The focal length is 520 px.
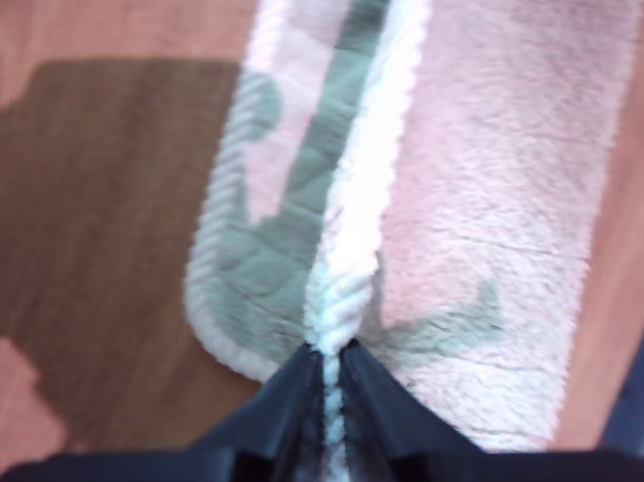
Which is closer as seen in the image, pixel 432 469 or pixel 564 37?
pixel 432 469

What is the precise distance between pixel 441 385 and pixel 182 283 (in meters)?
0.103

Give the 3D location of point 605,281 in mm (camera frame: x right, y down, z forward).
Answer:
(110, 16, 207)

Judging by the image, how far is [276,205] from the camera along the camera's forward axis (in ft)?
0.630

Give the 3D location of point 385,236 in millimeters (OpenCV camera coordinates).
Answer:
(23, -2, 192)

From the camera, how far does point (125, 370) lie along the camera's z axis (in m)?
0.195

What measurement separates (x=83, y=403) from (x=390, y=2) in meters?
0.185

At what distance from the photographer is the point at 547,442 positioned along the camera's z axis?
0.201 metres

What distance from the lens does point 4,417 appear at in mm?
192

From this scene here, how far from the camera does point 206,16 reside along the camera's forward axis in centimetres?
19.7

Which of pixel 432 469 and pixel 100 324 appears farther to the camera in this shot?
pixel 100 324

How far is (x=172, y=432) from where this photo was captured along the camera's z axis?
0.196 m

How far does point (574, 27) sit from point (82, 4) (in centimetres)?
18.3

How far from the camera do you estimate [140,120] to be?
196mm

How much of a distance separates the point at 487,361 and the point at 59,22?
0.666 feet

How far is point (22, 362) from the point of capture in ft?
0.632

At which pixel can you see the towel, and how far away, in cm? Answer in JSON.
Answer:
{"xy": [513, 184], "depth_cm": 19.5}
